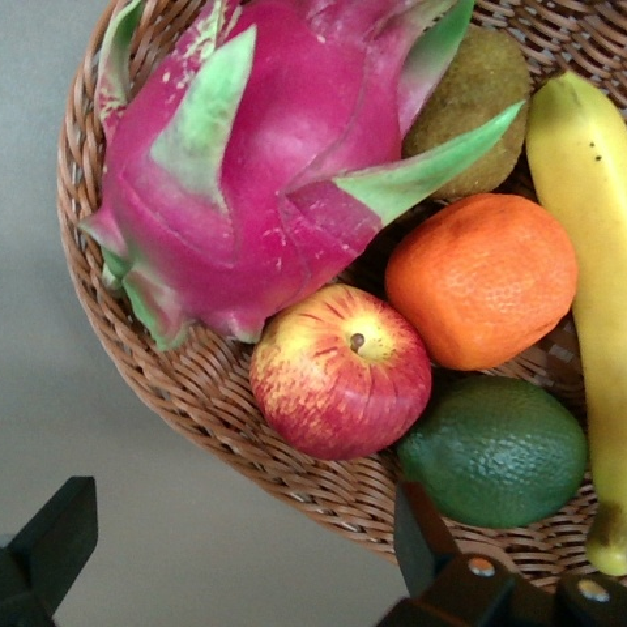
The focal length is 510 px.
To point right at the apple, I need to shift 3.3 centimeters right and 4.0 centimeters up.
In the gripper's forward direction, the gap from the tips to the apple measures 2.5 centimeters.
